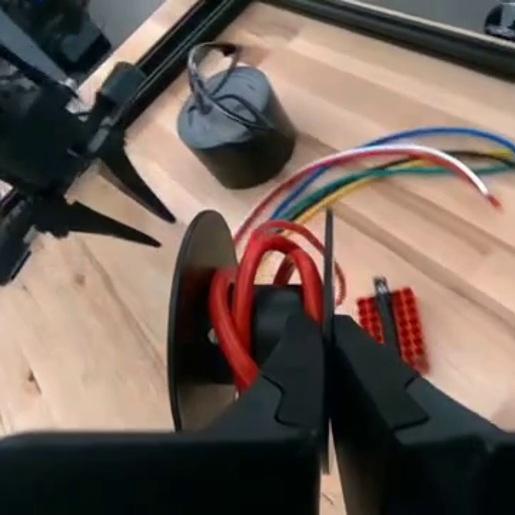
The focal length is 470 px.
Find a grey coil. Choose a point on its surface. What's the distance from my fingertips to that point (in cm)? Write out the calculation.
Where the fingertips would meet: pixel (328, 333), depth: about 10.9 cm
Grey coil: pixel (235, 122), depth: about 43.5 cm
Forward = object depth - fingertip depth = 43.5 - 10.9 = 32.6 cm
Right of the fingertips: about -5.5 cm
Down from the fingertips: about -14.2 cm
Distance = sqrt(forward^2 + right^2 + down^2) = sqrt(32.6^2 + (-5.5)^2 + (-14.2)^2) = 36.0 cm
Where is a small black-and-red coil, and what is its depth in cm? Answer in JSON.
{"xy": [242, 309], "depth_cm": 11.5}
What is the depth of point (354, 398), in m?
0.078
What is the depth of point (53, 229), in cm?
32.2
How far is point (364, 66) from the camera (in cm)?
51.3
